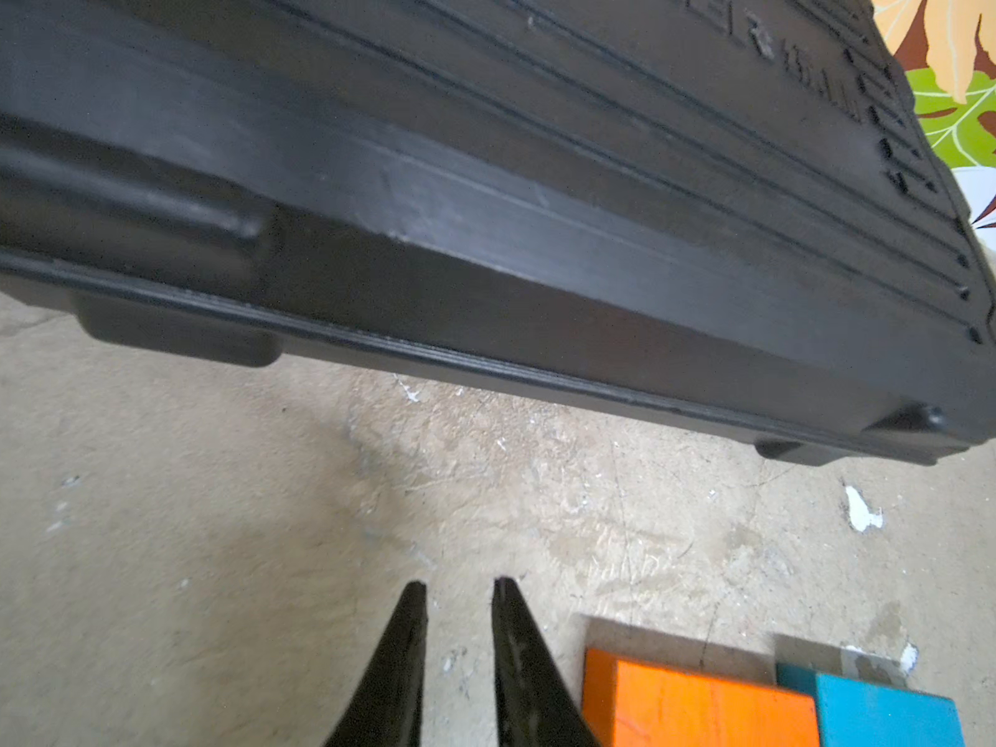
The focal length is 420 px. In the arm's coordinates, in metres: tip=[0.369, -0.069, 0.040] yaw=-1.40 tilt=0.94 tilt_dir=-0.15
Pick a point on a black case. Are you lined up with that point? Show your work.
Black case: at (519, 259)
Going straight down, the gripper lands at: (424, 594)
Gap right in the image ~ -0.007 m, after correcting for the viewing angle (in raw pixels, the point is right of the landing spot)
Gap up in the image ~ 0.057 m
Image right, in the arm's axes = (cos(yaw), sin(yaw)) = (cos(-1.40), sin(-1.40)) = (0.170, -0.985)
Image up, in the arm's axes = (-sin(yaw), cos(yaw)) = (0.985, 0.170)
Move = gap right * image right + gap up * image up = -0.007 * (0.170, -0.985) + 0.057 * (0.985, 0.170) = (0.055, 0.017) m
Goal = tip + move = (0.369, -0.069) + (0.055, 0.017) = (0.424, -0.052) m
Length of the move = sqrt(0.055**2 + 0.017**2) = 0.058 m
Lined up (within 0.02 m)? 0.058 >= 0.02, so no
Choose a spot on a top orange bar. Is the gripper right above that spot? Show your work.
Top orange bar: at (692, 705)
Going straight down, the gripper lands at: (424, 594)
Gap right in the image ~ 0.083 m
Gap up in the image ~ -0.031 m
Image right, in the arm's axes = (cos(yaw), sin(yaw)) = (cos(-1.40), sin(-1.40)) = (0.170, -0.985)
Image up, in the arm's axes = (-sin(yaw), cos(yaw)) = (0.985, 0.170)
Move = gap right * image right + gap up * image up = 0.083 * (0.170, -0.985) + (-0.031) * (0.985, 0.170) = (-0.016, -0.087) m
Goal = tip + move = (0.369, -0.069) + (-0.016, -0.087) = (0.353, -0.156) m
Length of the move = sqrt((-0.016)**2 + (-0.087)**2) = 0.088 m
Lined up (within 0.02 m)? 0.088 >= 0.02, so no
